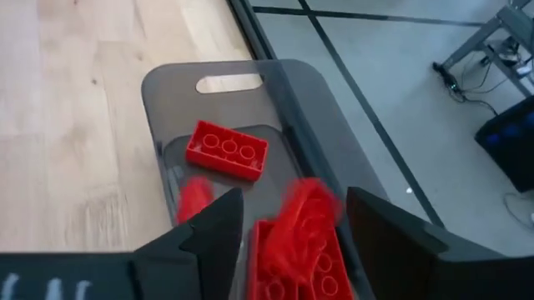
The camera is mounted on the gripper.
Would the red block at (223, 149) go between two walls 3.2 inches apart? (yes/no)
yes
